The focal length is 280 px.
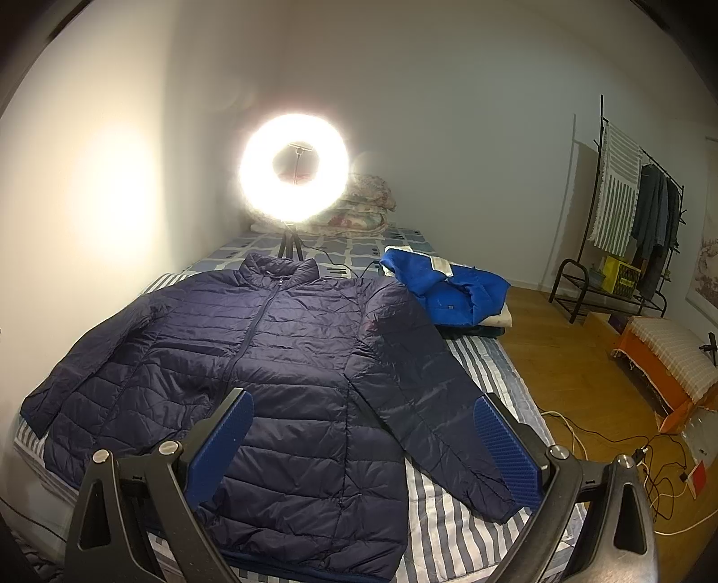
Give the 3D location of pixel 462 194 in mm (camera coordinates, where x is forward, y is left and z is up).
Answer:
(1682, -692, 795)

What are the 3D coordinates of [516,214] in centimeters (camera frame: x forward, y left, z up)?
(172.5, -115.0, 71.9)

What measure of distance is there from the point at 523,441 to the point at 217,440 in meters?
0.10

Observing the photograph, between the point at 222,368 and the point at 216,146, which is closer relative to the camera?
the point at 222,368

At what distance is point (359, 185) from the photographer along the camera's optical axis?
124.9 cm

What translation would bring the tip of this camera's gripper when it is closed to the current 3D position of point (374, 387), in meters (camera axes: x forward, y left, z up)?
(0.282, -0.020, -0.079)

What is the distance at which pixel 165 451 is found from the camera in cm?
6.2

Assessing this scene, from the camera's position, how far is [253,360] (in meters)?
0.44

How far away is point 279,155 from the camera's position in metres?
0.67

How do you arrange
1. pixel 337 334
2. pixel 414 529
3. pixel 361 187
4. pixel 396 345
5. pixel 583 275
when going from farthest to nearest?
pixel 583 275 > pixel 361 187 > pixel 337 334 > pixel 396 345 > pixel 414 529

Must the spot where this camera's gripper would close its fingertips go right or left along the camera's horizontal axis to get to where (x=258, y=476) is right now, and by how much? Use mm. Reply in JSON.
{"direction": "left", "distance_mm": 123}

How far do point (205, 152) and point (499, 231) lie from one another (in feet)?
6.21

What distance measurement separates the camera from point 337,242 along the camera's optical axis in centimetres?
128.4

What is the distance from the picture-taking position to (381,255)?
1.18 meters

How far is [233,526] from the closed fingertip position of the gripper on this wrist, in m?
0.25

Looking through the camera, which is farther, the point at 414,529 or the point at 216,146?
the point at 216,146

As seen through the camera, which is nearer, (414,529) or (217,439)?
(217,439)

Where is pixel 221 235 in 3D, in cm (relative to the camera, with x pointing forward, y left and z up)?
(114.9, 65.1, 35.8)

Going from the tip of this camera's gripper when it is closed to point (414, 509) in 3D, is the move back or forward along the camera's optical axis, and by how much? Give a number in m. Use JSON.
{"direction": "forward", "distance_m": 0.134}

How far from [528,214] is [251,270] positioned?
1.94 m

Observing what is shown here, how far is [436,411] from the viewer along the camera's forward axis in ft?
1.29

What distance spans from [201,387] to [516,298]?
6.401ft

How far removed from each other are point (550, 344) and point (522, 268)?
885 mm

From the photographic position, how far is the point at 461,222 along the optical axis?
1.78 meters

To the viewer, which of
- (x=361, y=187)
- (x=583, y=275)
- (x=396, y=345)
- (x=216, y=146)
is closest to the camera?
(x=396, y=345)

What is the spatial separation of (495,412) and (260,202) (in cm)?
79.2

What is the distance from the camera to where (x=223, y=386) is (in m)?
0.39
